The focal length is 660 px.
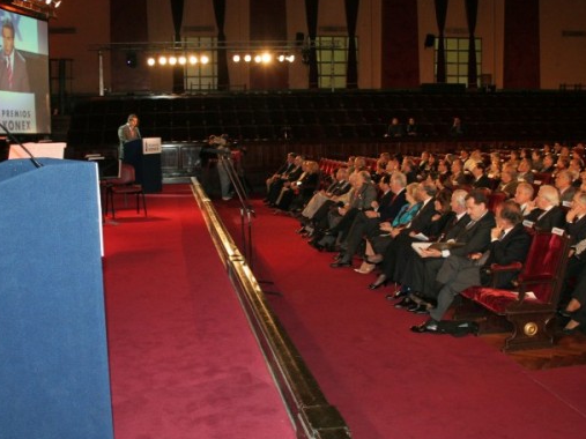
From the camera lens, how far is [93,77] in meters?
19.8

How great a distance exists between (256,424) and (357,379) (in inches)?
59.9

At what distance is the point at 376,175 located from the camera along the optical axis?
9626mm

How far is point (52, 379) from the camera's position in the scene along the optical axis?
63.9 inches

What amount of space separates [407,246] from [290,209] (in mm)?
5398

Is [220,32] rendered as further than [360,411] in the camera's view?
Yes

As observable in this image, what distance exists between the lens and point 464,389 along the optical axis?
148 inches

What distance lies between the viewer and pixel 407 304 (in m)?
5.43

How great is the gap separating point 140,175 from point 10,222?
30.2 feet

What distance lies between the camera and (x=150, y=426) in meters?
2.52

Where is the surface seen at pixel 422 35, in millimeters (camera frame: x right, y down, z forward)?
(4267, -6077, 21740)

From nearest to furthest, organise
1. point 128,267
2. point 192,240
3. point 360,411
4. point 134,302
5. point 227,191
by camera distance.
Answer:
point 360,411, point 134,302, point 128,267, point 192,240, point 227,191

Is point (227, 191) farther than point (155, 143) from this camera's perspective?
Yes

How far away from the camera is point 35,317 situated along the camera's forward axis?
1.59 meters

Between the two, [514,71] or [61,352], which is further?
[514,71]

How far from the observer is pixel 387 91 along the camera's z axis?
62.1ft

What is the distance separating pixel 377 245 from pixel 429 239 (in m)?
0.77

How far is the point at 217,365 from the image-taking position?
3.12 m

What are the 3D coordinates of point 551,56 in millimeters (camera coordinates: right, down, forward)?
(8663, -5472, 22082)

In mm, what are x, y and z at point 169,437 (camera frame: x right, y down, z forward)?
(-455, 802, 2431)

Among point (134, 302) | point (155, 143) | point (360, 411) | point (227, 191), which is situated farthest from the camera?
point (227, 191)

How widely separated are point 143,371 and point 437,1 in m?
20.7

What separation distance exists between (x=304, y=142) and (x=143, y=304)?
36.8 ft
